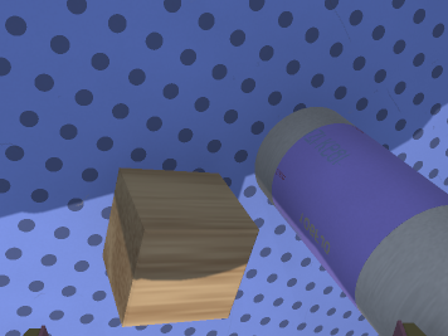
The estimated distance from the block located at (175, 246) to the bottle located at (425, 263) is 6.7 cm.
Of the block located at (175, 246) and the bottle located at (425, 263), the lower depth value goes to the bottle.
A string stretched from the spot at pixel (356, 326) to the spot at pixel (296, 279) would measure 6.4 cm.
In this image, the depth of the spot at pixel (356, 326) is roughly 27.0 cm.
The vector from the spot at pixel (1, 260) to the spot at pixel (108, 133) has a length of 5.8 cm.
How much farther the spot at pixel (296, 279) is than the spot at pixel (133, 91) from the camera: 7.5 cm.
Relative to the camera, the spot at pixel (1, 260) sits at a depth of 16.9 cm.
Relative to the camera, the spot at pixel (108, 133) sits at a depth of 16.1 cm.
